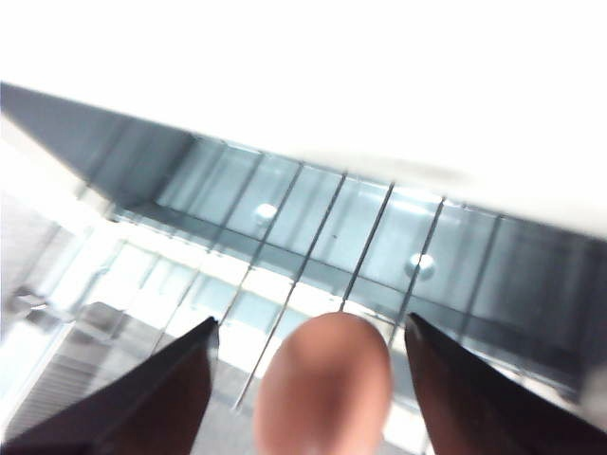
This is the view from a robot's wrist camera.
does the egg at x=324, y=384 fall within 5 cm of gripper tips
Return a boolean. true
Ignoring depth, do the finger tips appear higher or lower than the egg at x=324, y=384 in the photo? higher
